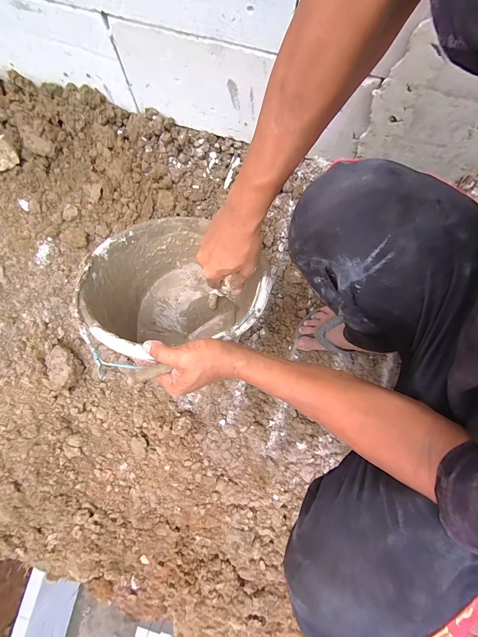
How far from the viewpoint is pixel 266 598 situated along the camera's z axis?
2.068 ft

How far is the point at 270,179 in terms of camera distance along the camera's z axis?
0.295m

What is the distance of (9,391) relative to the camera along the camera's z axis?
68.0cm

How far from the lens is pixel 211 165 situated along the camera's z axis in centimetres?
70.3

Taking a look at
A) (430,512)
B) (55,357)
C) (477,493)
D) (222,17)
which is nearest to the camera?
(477,493)

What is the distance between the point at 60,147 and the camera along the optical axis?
688 millimetres

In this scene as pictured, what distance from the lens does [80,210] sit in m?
0.702

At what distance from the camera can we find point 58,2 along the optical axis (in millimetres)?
488

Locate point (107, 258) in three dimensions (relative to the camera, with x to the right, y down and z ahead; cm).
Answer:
(-22.9, -10.5, 48.4)

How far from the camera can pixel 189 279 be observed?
0.578 m

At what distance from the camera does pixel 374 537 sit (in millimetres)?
270

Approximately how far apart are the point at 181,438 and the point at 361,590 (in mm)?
453

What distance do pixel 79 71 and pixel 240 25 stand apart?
1.278 feet

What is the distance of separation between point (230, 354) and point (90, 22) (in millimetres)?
659

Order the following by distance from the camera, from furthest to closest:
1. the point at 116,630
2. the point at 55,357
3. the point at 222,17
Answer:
1. the point at 116,630
2. the point at 55,357
3. the point at 222,17

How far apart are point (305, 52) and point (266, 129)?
66mm

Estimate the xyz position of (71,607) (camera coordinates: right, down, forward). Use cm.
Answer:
(-109.8, 189.7, 182.4)

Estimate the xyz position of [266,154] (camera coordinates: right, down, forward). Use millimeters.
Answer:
(28, -169, 286)

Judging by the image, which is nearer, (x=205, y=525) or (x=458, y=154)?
(x=458, y=154)

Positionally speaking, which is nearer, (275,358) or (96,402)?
(275,358)

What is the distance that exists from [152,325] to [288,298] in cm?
31.7

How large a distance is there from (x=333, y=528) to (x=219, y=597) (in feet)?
1.888

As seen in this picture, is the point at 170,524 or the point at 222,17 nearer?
the point at 222,17
